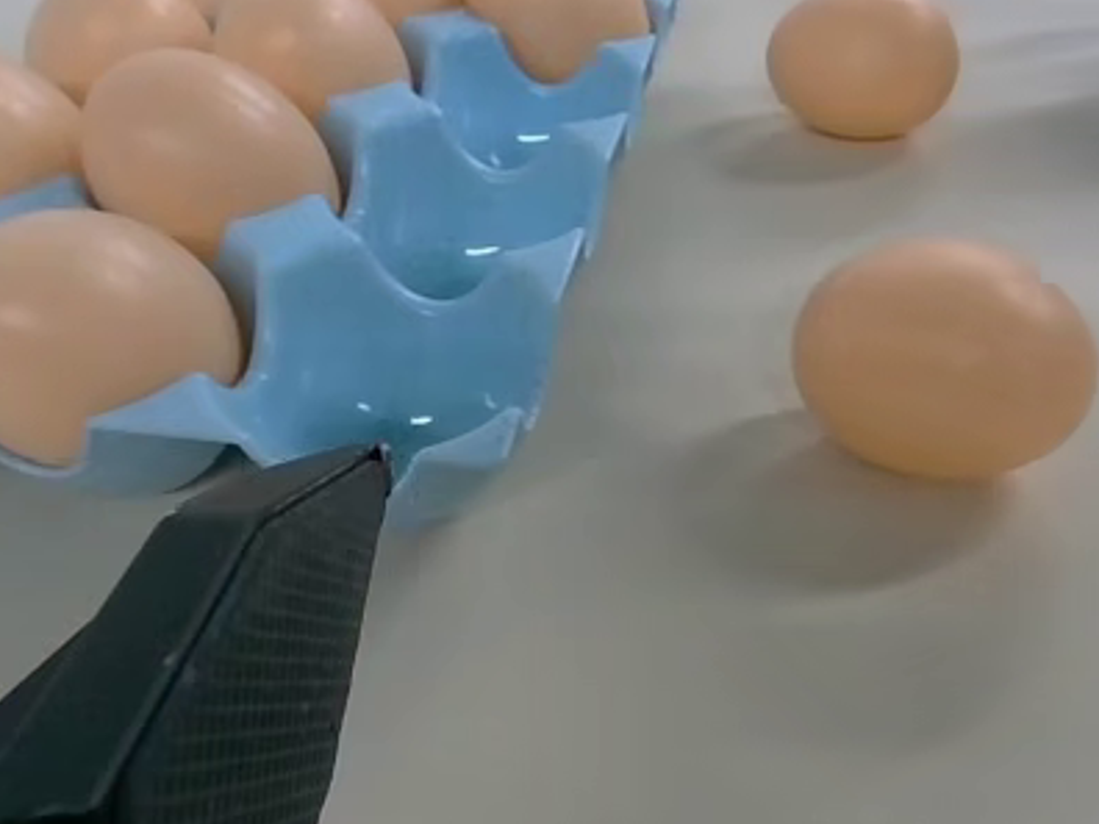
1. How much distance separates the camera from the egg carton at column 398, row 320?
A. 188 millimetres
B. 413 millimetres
A
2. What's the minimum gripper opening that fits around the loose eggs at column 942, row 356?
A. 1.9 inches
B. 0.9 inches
A
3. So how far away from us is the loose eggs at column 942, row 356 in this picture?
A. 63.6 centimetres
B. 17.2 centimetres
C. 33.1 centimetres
B
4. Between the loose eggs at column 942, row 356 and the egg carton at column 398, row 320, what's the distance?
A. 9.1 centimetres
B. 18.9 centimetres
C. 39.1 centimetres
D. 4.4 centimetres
A
